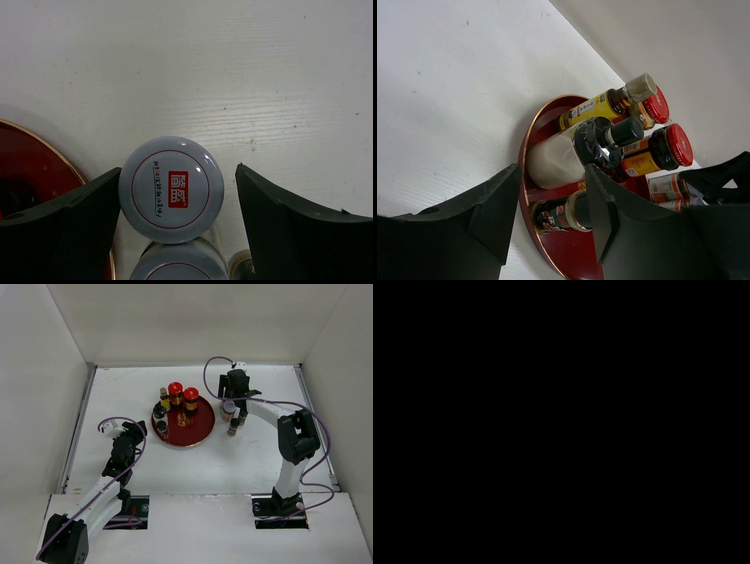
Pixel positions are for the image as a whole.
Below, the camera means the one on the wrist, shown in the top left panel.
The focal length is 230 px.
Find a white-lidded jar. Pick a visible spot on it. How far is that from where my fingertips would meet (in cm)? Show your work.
Where the fingertips would meet: pixel (179, 171), depth ≈ 14.9 cm
White-lidded jar: pixel (170, 188), depth ≈ 13.0 cm
Ahead = object depth - fingertip depth = 13.0 - 14.9 = -1.9 cm
Right of the fingertips ≈ -0.5 cm
Down from the fingertips ≈ 0.7 cm
Total distance = sqrt(ahead^2 + right^2 + down^2) = sqrt((-1.9)^2 + (-0.5)^2 + 0.7^2) = 2.1 cm
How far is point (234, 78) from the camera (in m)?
0.23
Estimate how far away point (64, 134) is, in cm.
23.0
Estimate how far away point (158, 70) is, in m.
0.23
